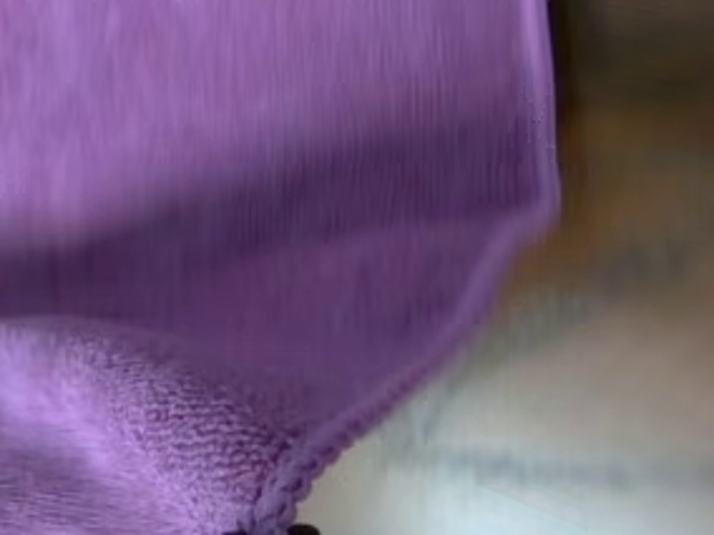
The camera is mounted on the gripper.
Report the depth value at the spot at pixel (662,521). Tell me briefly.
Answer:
Along the camera's viewing axis, the spot at pixel (662,521) is 17.6 cm out.
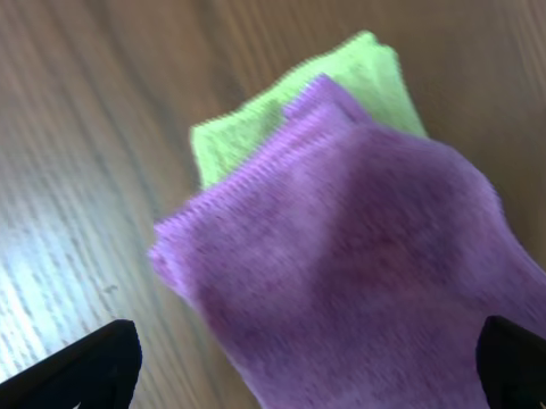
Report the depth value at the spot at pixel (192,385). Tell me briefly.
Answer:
Along the camera's viewing axis, the spot at pixel (192,385) is 18.9 cm out.
